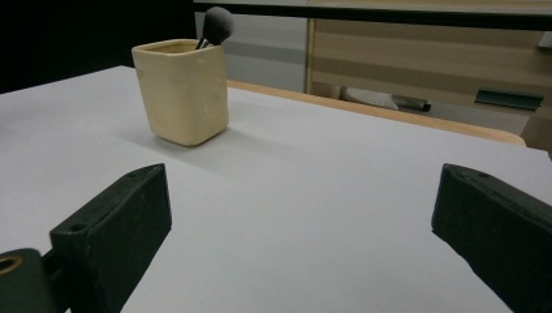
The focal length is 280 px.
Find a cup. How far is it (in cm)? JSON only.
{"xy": [181, 72], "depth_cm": 28.8}
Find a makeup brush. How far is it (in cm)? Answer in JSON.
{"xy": [218, 22], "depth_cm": 30.9}
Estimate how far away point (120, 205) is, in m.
0.07
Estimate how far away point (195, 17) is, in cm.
154.0
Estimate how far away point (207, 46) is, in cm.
32.2
